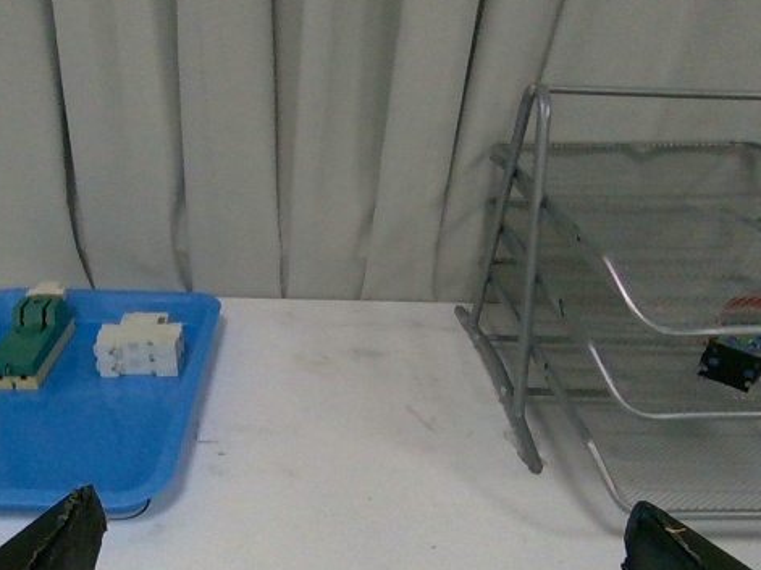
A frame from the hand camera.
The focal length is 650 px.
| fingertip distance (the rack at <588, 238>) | 0.37 metres |
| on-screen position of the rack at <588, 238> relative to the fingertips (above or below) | above |
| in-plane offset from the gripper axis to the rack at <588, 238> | right by 0.18 metres / down by 0.07 metres |
